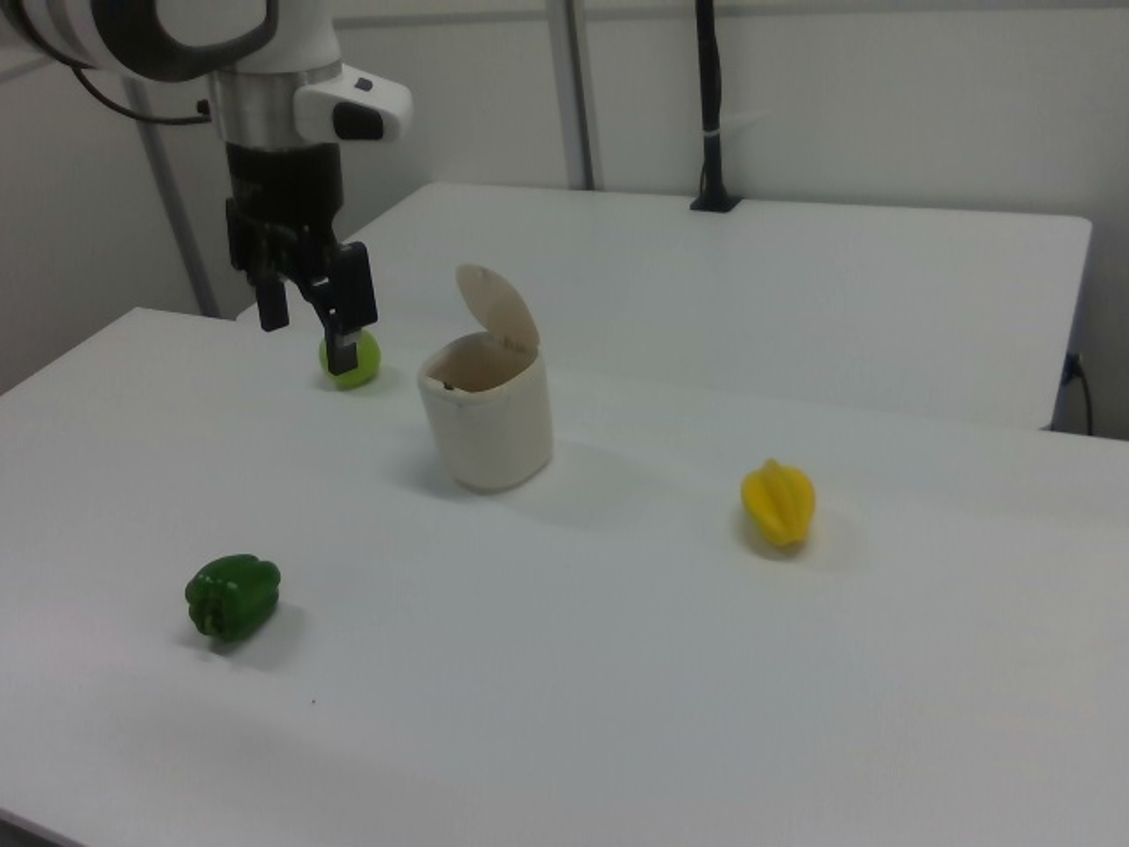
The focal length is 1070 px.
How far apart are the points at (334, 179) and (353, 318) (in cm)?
9.6
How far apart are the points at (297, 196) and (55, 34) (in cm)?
17.1
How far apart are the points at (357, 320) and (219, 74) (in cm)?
17.9
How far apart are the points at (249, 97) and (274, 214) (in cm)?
8.0
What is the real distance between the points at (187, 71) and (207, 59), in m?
0.013
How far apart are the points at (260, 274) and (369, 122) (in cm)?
16.9
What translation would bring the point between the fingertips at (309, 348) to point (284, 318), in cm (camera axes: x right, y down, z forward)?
-2.6, -2.6, 2.6
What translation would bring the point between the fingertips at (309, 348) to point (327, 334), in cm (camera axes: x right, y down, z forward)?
2.5, -0.6, -5.2
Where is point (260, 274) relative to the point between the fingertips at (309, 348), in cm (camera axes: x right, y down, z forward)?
-3.2, -5.4, -2.0
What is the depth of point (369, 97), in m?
0.690
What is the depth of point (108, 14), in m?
0.569
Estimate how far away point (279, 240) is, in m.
0.763
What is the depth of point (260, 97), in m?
0.672
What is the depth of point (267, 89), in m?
0.670
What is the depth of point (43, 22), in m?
0.602
